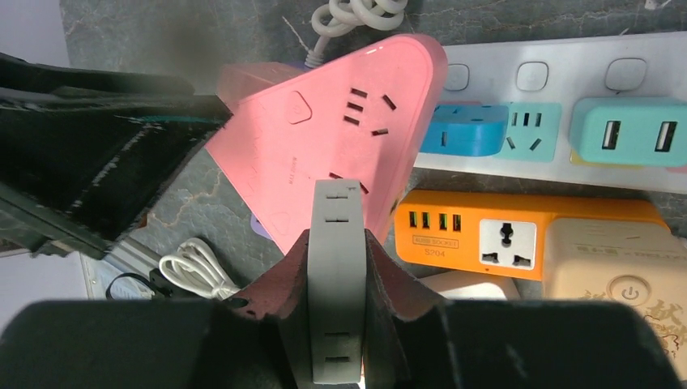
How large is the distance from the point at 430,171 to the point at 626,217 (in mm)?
122

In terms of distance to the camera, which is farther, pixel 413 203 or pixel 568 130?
pixel 413 203

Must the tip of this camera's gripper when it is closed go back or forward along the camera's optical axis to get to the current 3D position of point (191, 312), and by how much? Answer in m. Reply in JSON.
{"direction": "back", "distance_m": 0.114}

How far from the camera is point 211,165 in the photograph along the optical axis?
1.275ft

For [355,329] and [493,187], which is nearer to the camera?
[355,329]

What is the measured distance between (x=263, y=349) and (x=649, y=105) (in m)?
0.17

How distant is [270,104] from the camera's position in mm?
173

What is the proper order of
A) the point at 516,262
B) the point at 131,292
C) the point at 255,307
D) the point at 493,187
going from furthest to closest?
the point at 131,292
the point at 493,187
the point at 516,262
the point at 255,307

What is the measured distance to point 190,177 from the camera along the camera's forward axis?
41.2 cm

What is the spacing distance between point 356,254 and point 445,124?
0.10m

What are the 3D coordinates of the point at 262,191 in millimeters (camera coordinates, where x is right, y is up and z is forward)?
(-44, 2, 195)

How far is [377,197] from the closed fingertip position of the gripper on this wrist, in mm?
30

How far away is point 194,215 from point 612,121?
16.30 inches

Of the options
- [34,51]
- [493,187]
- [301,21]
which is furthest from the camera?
[34,51]

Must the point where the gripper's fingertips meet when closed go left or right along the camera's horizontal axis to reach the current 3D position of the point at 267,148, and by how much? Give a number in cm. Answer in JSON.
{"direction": "left", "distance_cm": 3.8}

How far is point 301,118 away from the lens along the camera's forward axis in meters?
0.17

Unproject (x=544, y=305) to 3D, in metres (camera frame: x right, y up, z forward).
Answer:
(0.020, -0.011, 0.034)

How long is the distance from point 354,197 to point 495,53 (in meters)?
0.14

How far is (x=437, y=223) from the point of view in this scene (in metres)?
0.25

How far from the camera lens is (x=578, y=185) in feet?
0.73

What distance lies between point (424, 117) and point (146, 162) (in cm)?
12.4

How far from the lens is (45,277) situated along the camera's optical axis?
0.59 metres

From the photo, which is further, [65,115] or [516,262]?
[516,262]

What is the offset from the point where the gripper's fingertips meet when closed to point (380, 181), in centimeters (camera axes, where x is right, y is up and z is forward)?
(1.9, 2.4, 1.3)

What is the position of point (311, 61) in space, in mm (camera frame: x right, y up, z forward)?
(-24, 106, 276)

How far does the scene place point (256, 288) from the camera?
0.278ft

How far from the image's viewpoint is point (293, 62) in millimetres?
298
